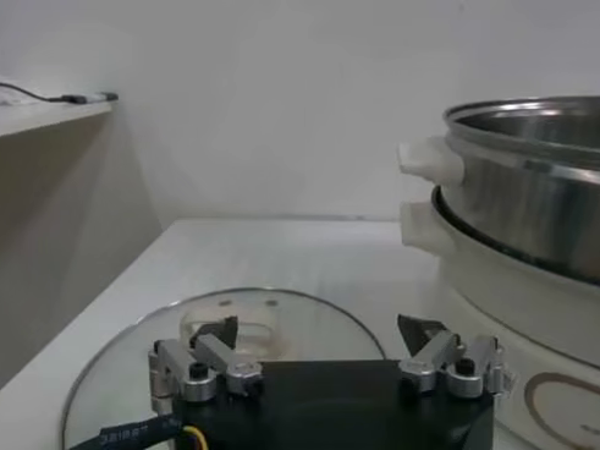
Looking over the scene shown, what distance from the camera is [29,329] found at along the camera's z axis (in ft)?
2.89

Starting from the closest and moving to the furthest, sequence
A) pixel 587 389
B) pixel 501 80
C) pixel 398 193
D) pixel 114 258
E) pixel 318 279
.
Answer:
pixel 587 389
pixel 318 279
pixel 501 80
pixel 398 193
pixel 114 258

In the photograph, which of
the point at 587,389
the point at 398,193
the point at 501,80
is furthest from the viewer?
the point at 398,193

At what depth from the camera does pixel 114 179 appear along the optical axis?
731mm

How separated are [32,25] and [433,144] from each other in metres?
0.69

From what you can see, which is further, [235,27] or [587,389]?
[235,27]

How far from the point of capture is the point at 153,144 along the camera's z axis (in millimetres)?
701

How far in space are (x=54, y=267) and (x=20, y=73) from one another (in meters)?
0.37

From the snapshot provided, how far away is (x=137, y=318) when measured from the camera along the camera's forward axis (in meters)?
0.46

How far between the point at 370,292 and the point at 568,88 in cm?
42.3

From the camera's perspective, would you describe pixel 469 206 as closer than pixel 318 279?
Yes

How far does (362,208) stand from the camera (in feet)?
2.29

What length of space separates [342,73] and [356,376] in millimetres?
543

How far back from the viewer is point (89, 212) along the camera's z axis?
0.76 metres

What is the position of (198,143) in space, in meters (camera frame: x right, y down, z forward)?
(-0.175, -0.140, 0.692)

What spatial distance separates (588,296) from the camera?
225 mm

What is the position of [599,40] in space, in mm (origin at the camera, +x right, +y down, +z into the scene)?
(413, -254, 553)

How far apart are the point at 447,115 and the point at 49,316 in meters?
0.90

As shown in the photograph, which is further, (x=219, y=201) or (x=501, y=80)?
(x=219, y=201)

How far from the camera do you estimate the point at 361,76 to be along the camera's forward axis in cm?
61.8

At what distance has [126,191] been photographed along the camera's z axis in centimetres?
73.8

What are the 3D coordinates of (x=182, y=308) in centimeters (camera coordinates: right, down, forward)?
(-13.7, 9.8, 46.8)

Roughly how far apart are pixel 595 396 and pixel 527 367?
0.04 meters
